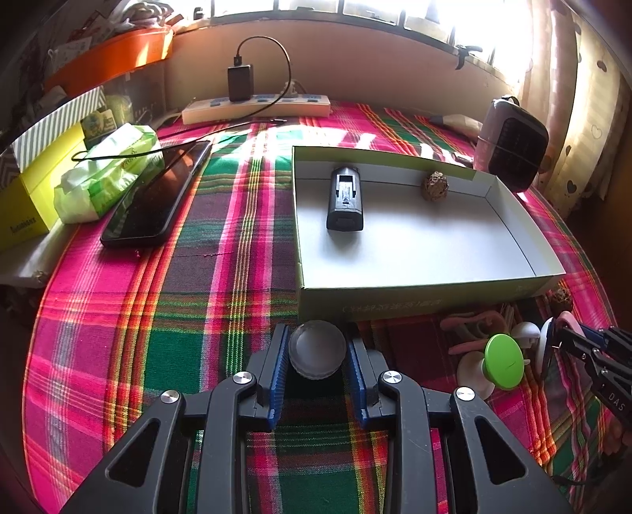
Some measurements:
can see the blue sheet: no
